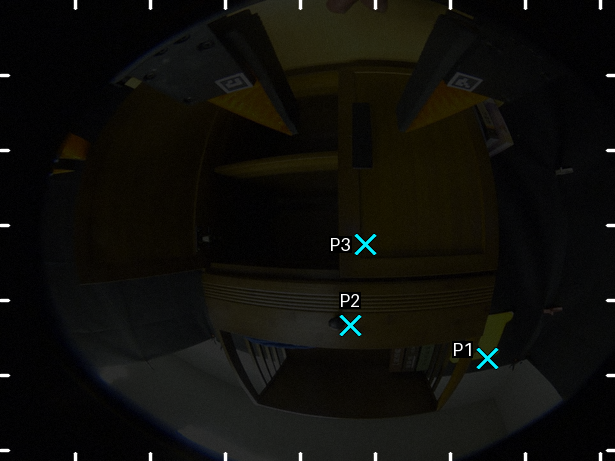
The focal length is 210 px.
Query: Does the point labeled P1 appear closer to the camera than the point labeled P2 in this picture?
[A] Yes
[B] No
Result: B
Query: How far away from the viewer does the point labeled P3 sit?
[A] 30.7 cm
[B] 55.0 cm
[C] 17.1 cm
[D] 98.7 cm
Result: A
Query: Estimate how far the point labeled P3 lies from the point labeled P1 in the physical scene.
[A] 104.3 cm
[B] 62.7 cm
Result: A
